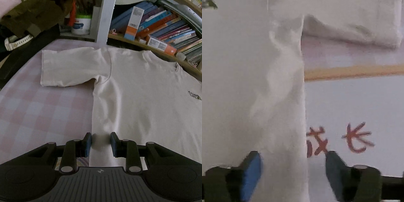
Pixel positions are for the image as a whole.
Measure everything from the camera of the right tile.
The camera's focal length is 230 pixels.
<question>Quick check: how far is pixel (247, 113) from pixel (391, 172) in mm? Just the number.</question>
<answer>128</answer>
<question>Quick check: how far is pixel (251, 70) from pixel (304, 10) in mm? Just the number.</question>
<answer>119</answer>
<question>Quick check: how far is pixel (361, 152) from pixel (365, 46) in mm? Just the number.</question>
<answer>125</answer>
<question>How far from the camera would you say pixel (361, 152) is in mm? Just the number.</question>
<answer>181</answer>
